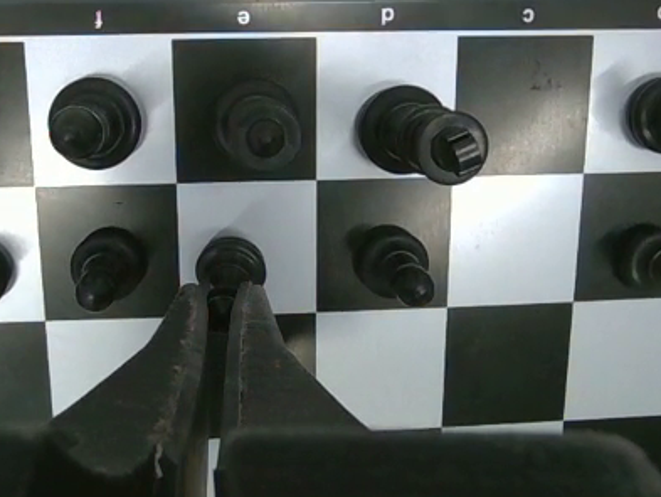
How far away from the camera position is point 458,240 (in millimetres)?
175

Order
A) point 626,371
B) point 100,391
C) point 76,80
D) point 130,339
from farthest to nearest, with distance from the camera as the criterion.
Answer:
point 626,371 → point 130,339 → point 76,80 → point 100,391

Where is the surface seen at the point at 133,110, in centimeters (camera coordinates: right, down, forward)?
(-4.2, -2.9, 15.0)

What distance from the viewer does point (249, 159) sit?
151 millimetres

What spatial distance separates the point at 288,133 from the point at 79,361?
0.073 m

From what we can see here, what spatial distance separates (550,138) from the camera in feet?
0.565

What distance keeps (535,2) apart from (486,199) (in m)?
0.045

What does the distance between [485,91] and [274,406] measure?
106mm

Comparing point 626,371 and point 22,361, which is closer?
point 22,361

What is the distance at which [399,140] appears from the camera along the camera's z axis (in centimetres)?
14.7

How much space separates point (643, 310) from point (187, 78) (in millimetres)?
124

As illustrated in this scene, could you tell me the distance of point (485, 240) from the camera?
0.176 meters

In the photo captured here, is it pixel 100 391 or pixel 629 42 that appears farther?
pixel 629 42

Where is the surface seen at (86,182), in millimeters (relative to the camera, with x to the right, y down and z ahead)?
(-55, -15, 158)

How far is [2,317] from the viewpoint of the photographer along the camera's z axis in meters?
0.163

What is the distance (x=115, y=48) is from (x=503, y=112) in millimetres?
88

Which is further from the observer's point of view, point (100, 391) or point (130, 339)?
point (130, 339)

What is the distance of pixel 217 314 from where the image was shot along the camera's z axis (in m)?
0.128

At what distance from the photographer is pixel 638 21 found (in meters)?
0.169

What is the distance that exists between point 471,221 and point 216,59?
7.0cm

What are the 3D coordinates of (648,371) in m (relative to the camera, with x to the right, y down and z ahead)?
(0.079, 0.031, 0.193)

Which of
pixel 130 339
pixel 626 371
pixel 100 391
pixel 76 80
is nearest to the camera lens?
pixel 100 391

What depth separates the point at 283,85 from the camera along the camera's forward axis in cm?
15.9
